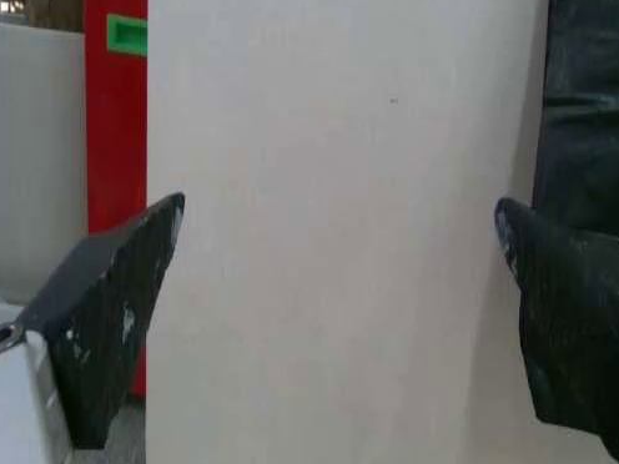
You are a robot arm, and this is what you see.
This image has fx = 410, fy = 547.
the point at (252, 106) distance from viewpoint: 445 mm
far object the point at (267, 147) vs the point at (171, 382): the point at (171, 382)
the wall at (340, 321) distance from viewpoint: 489 mm
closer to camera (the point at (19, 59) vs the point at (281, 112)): the point at (281, 112)
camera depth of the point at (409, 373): 494 mm
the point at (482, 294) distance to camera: 461 mm
